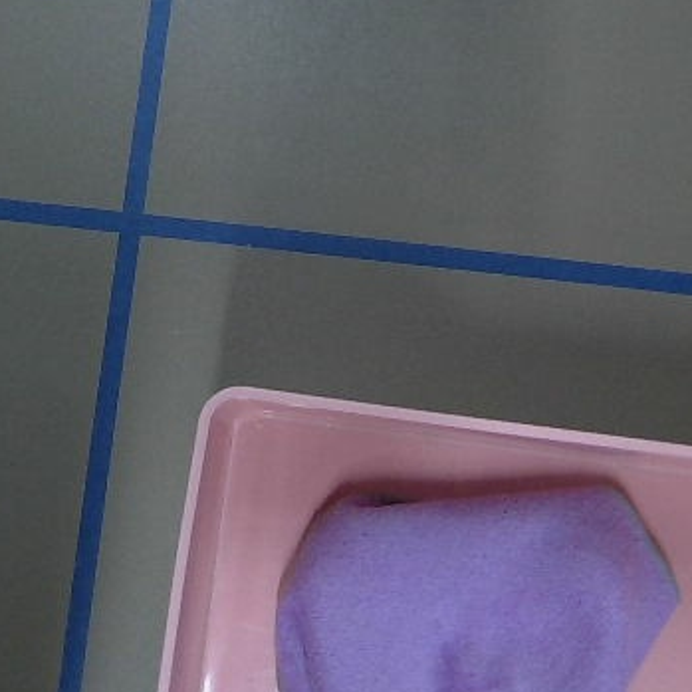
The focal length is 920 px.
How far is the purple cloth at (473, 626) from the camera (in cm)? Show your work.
True size ≈ 16.3 cm
Endpoints: (278, 626), (663, 626)
Size in the image = 663 − 278 = 385 px
Depth = focal length × true size / size in the image = 920 × 16.3 / 385 = 39.0 cm
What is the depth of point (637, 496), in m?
0.409
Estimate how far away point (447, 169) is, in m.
0.432
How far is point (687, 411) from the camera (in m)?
0.418
